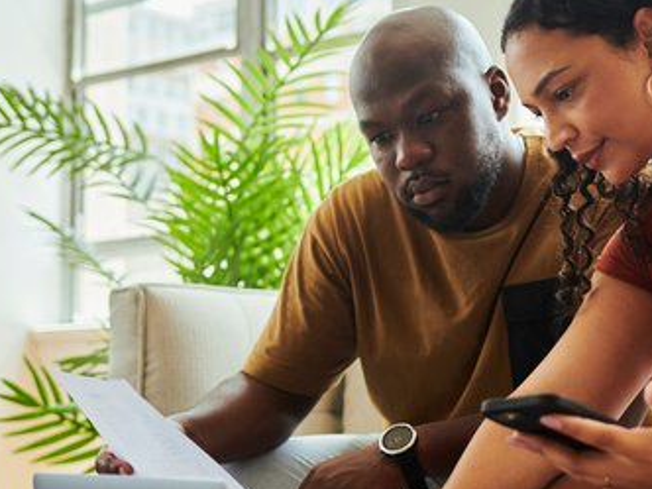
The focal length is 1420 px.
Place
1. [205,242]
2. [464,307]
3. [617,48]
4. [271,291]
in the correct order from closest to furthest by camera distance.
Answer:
[617,48] → [464,307] → [271,291] → [205,242]

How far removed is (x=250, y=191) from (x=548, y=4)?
5.69 feet

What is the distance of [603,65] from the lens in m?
1.28

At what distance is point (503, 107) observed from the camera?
6.75ft

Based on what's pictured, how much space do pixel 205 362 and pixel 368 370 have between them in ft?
1.27

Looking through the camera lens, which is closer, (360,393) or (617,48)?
(617,48)

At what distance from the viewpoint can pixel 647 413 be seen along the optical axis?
1768 mm

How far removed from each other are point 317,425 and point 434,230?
0.75 metres

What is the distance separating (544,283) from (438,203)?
184 millimetres

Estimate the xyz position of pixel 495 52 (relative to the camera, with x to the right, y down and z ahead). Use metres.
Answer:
(0.36, -0.40, 2.99)

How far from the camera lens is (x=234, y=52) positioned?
13.7 feet

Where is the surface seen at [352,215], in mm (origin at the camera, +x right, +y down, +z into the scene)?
(39, -43, 2085)

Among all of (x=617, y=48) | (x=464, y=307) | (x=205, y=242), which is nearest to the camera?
(x=617, y=48)

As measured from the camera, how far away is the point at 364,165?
10.4ft

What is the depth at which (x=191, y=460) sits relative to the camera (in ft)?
4.17

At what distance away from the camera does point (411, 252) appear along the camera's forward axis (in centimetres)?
202

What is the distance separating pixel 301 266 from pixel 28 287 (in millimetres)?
2485

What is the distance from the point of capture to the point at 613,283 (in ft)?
4.63

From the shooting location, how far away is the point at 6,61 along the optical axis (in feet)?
14.7

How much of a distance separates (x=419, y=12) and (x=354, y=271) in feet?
1.25

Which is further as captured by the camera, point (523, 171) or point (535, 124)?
point (535, 124)

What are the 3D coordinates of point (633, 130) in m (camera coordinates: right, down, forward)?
(0.28, -0.10, 1.28)
